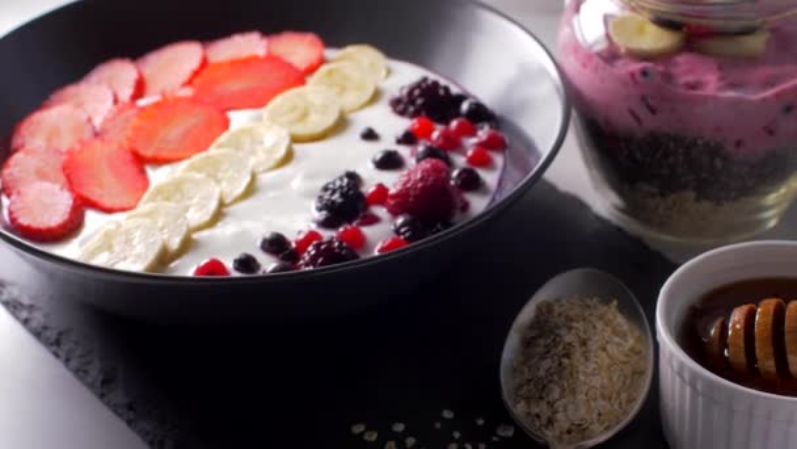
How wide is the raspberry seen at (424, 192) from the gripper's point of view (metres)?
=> approximately 0.020 m
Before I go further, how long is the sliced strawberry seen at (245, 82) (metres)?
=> approximately 0.039 m
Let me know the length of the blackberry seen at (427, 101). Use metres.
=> approximately 0.024 m
